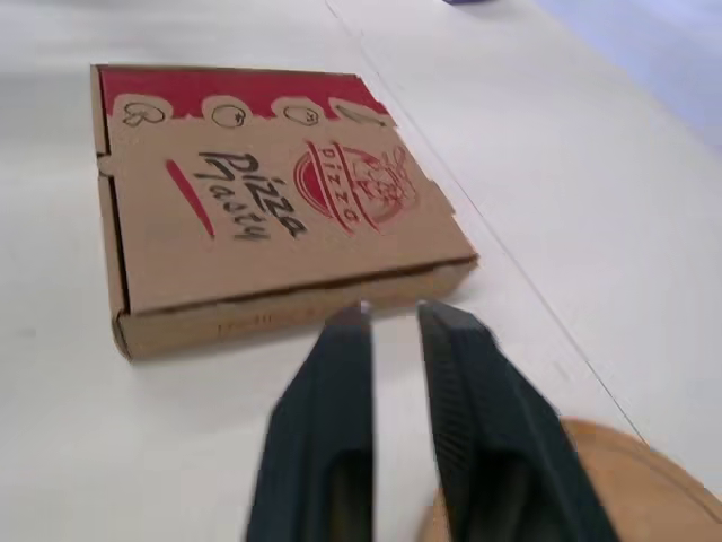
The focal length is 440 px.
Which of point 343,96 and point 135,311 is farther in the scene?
point 343,96

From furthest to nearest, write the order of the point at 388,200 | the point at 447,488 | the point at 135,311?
the point at 388,200
the point at 135,311
the point at 447,488

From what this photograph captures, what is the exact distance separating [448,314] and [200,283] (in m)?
0.142

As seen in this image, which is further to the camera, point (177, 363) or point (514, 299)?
point (514, 299)

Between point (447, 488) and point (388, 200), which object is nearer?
point (447, 488)

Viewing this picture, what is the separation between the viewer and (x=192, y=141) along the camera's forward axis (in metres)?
0.245

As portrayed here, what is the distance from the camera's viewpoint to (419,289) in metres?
0.258

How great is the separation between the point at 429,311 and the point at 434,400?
0.018 metres

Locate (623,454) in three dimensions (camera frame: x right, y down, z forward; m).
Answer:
(0.152, 0.105, 0.250)

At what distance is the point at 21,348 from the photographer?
207mm

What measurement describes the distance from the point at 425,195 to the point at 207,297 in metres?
0.153

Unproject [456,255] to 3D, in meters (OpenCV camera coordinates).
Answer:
(0.057, -0.009, 0.257)

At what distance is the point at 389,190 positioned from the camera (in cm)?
27.4

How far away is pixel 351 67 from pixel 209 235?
11.55 inches

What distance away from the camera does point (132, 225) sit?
20.4cm

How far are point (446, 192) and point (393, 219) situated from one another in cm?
11.5

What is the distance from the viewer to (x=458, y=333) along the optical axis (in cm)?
7.5

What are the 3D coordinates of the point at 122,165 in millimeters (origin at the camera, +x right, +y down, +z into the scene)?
(-120, -54, 223)

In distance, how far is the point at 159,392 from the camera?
208mm

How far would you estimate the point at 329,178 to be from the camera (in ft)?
0.856

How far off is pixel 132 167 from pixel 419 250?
15.7cm

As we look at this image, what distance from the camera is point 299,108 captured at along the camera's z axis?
0.288m

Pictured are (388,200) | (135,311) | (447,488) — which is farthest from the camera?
(388,200)
